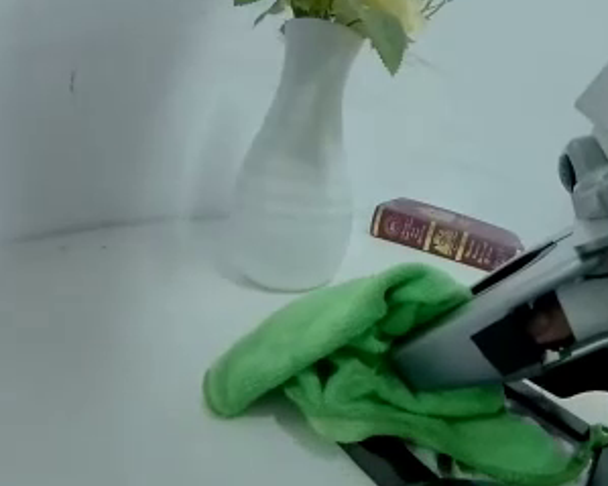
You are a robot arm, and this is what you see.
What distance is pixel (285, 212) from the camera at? 0.233 m
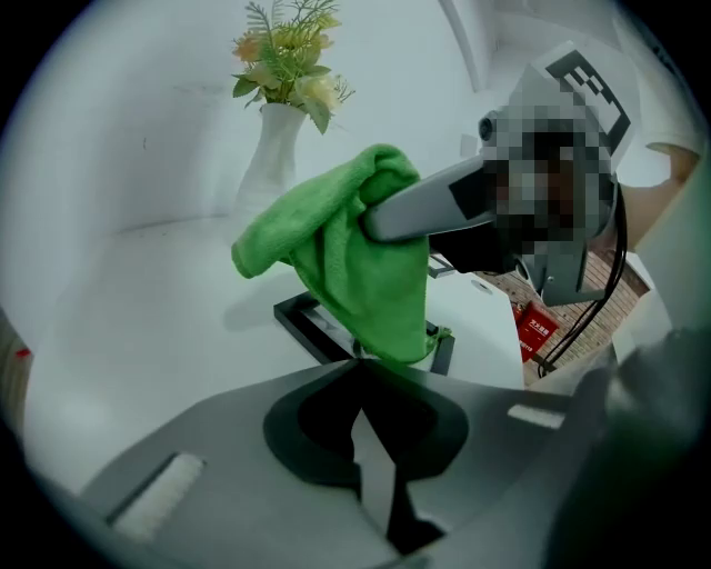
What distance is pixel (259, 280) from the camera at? 0.181 m
